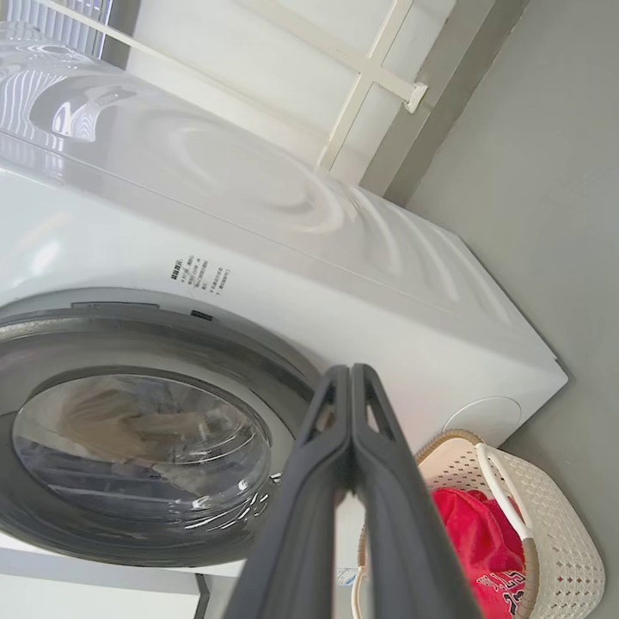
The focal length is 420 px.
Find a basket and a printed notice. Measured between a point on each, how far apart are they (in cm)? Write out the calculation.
Basket: pixel (461, 465), depth ≈ 57.3 cm
Printed notice: pixel (197, 273), depth ≈ 40.1 cm
Difference across the image ≈ 38.3 cm
Depth difference = 57.3 - 40.1 = 17.2 cm
Distance = √(difference across the image² + depth difference²) = √(38.3² + 17.2²) = 42.0 cm
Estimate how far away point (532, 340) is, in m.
0.566
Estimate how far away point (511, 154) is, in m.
0.861
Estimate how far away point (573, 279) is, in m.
0.628
